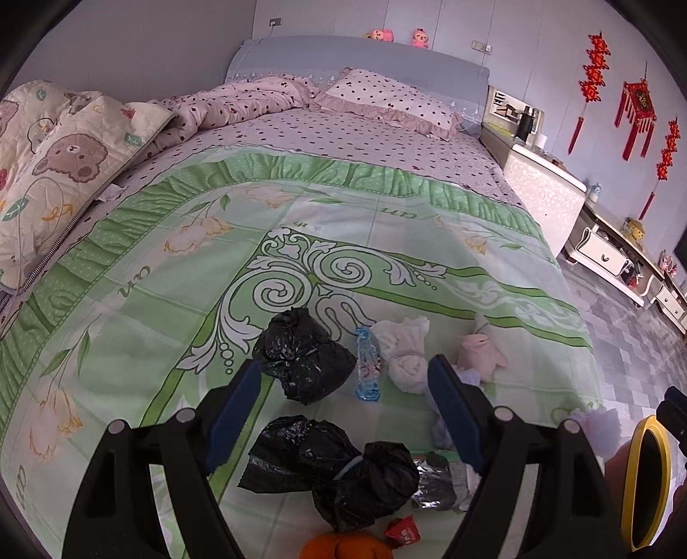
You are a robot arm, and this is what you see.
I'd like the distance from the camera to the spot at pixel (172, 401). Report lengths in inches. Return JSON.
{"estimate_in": 7.5}
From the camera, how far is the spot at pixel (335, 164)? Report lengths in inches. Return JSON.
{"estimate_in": 24.1}
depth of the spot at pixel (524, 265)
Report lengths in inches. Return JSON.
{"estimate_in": 15.4}
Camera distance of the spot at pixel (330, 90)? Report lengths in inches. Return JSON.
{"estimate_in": 45.7}
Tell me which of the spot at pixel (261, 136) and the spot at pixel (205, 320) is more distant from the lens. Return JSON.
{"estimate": "spot at pixel (261, 136)"}
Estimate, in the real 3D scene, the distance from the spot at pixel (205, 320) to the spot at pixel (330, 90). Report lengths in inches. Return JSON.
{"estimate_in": 58.0}
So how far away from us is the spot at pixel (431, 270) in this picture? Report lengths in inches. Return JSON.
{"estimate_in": 14.2}
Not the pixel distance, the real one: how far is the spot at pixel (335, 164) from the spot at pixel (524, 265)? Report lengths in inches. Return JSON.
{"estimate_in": 19.5}
